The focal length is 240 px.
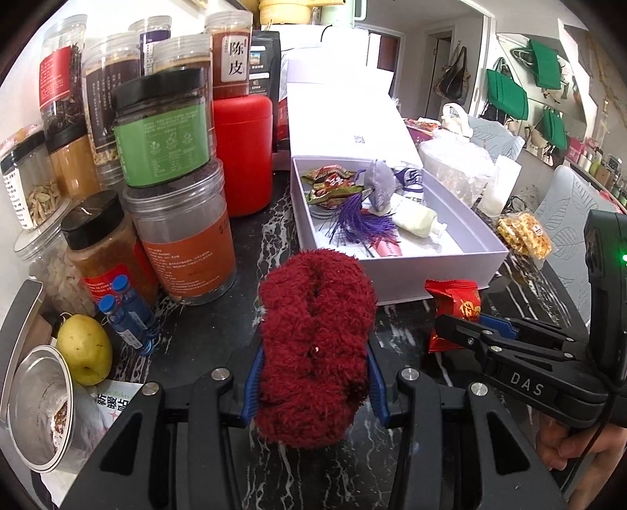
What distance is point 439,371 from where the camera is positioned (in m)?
0.166

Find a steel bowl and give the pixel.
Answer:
(39, 408)

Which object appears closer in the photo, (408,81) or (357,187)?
(357,187)

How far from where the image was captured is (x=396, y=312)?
211 millimetres

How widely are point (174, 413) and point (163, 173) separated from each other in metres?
0.137

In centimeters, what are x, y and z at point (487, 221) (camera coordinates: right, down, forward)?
(34.2, -7.1, 38.3)

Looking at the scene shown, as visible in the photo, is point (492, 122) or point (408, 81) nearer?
point (492, 122)

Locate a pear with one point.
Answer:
(84, 349)

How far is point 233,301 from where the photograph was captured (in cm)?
20.7

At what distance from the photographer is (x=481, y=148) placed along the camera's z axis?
0.353 metres

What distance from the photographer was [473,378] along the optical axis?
0.158 meters

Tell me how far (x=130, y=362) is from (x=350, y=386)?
0.183 m

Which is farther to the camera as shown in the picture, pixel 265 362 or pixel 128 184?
pixel 128 184

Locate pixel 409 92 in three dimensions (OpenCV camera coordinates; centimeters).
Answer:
(136.3, -233.8, 268.9)

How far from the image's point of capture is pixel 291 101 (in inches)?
14.67

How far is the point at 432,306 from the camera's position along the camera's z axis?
21.9cm

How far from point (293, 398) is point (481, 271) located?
0.781 feet

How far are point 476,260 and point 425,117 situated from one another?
3231 millimetres

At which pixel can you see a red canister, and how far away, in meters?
(243, 153), 0.252 meters

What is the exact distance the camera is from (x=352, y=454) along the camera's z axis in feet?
0.384
